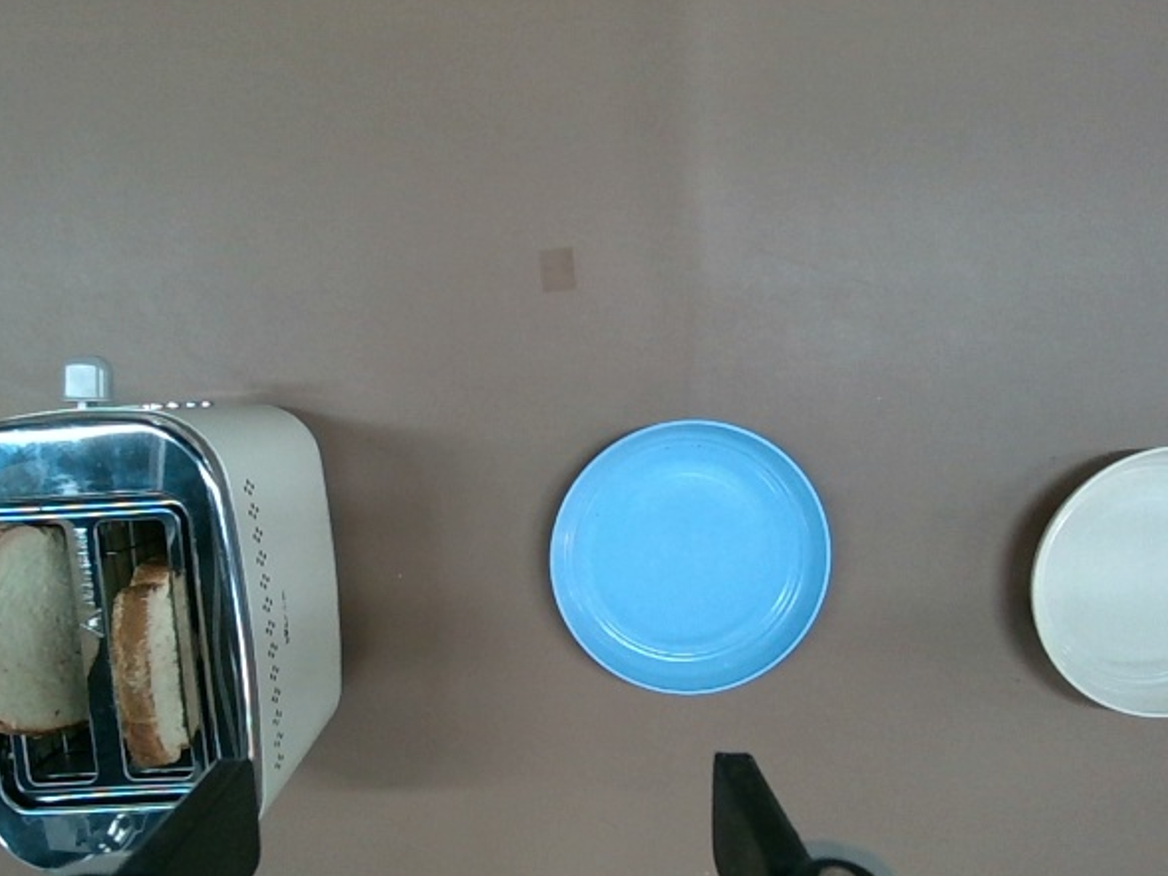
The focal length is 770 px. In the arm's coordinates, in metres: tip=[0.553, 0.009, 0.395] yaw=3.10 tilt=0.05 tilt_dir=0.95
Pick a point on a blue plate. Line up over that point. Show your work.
Blue plate: pixel (688, 541)
Spot straight below the gripper: (541, 491)
Gap right in the picture ≈ 0.107 m
Gap up in the picture ≈ -0.037 m
Picture right, in the arm's axes = (cos(yaw), sin(yaw)) = (cos(3.10), sin(3.10)) = (-0.999, 0.042)
Picture up, in the arm's axes = (-sin(yaw), cos(yaw)) = (-0.042, -0.999)
Move = gap right · picture right + gap up · picture up = 0.107 · (-0.999, 0.042) + (-0.037) · (-0.042, -0.999) = (-0.105, 0.041) m
Target = tip + move = (0.553, 0.009) + (-0.105, 0.041) = (0.448, 0.050) m
Distance to move = √((-0.105)² + 0.041²) = 0.113 m
Already lined up (within 0.02 m)? 0.113 ≥ 0.02, so no
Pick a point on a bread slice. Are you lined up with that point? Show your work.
Bread slice: pixel (0, 648)
Spot straight below the gripper: (541, 491)
Gap right in the picture ≈ -0.254 m
Gap up in the picture ≈ -0.041 m
Picture right, in the arm's axes = (cos(yaw), sin(yaw)) = (cos(3.10), sin(3.10)) = (-0.999, 0.042)
Picture up, in the arm's axes = (-sin(yaw), cos(yaw)) = (-0.042, -0.999)
Move = gap right · picture right + gap up · picture up = -0.254 · (-0.999, 0.042) + (-0.041) · (-0.042, -0.999) = (0.255, 0.030) m
Target = tip + move = (0.553, 0.009) + (0.255, 0.030) = (0.808, 0.039) m
Distance to move = √(0.255² + 0.030²) = 0.257 m
Lined up (within 0.02 m)? 0.257 ≥ 0.02, so no
